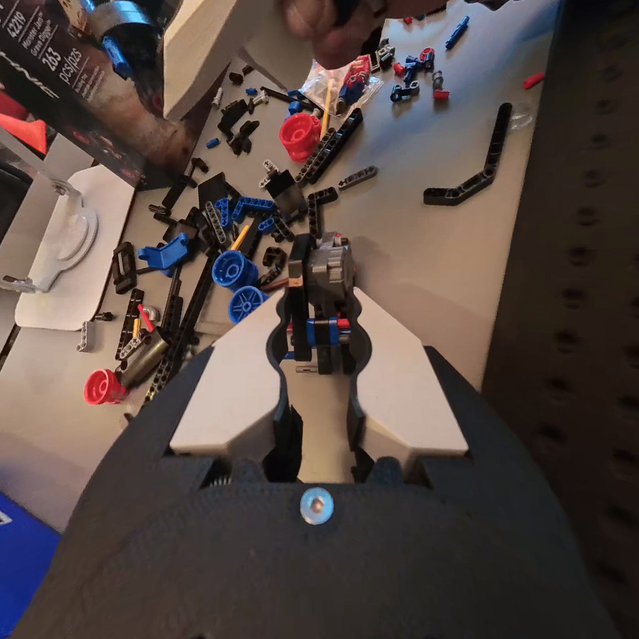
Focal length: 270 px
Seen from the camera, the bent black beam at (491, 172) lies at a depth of 0.169 meters.
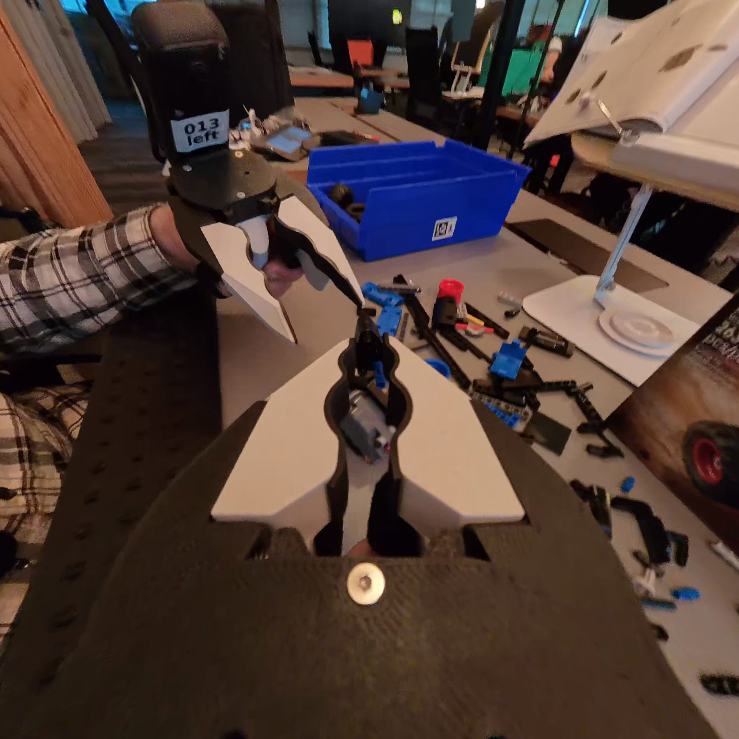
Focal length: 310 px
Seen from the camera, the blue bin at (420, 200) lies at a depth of 0.419 meters.
